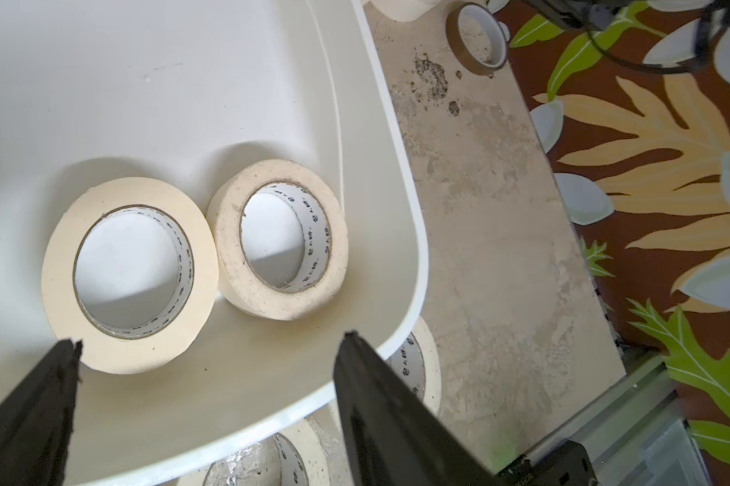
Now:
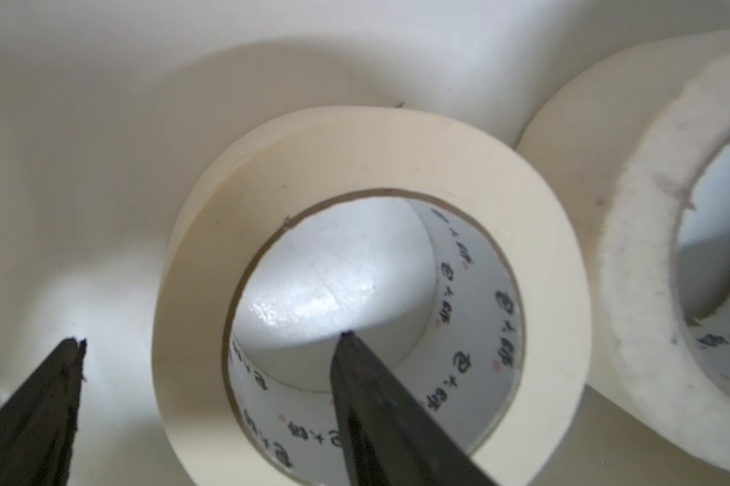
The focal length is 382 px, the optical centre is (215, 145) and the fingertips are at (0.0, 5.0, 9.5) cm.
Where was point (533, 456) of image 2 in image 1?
[198, 322]
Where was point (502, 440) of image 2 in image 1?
[188, 311]
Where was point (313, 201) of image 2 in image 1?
[113, 207]
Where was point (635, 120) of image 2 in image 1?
[226, 186]
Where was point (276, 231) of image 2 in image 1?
[99, 218]
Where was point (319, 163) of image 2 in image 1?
[117, 193]
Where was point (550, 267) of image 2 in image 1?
[200, 236]
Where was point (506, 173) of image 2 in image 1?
[184, 201]
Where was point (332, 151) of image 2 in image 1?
[122, 189]
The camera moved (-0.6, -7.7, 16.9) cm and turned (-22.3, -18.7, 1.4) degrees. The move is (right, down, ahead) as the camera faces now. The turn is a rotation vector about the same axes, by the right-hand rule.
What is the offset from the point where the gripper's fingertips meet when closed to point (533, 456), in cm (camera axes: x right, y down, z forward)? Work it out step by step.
Same point in image 1: (198, 322)
Lens distortion: small
Corrected for the turn = (198, 322) rotated by (22.3, 18.7, -1.4) degrees = (325, 163)
Shift in y = 163 - 456 = -293 px
Pixels from centre = 163 - 145 = 18 px
Depth = (focal length * move down - pixels from centre * move ahead) / shift = (382 * (-7.7) - 18 * 16.9) / (-293) = (-2941.4 - 304.2) / (-293) = -3245.6 / (-293) = 11.1 cm
Right of the camera ≈ 9.3 cm
Down from the camera ≈ 8.5 cm
From the fingertips = (right, down, depth) - fingertips = (9.3, 8.5, 11.1) - (0.0, 5.0, 9.5) = (9.3, 3.5, 1.6) cm
Between the fingers? no
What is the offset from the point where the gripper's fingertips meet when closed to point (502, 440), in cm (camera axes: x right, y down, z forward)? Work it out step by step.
Same point in image 1: (188, 311)
Lens distortion: small
Corrected for the turn = (188, 311) rotated by (22.3, 18.7, -1.4) degrees = (316, 153)
Shift in y = 153 - 440 = -287 px
Pixels from centre = 153 - 145 = 8 px
Depth = (focal length * move down - pixels from centre * move ahead) / shift = (382 * (-7.7) - 8 * 16.9) / (-287) = (-2941.4 - 135.2) / (-287) = -3076.6 / (-287) = 10.7 cm
Right of the camera ≈ 8.1 cm
Down from the camera ≈ 7.8 cm
From the fingertips = (right, down, depth) - fingertips = (8.1, 7.8, 10.7) - (0.0, 5.0, 9.5) = (8.1, 2.8, 1.2) cm
Between the fingers? no
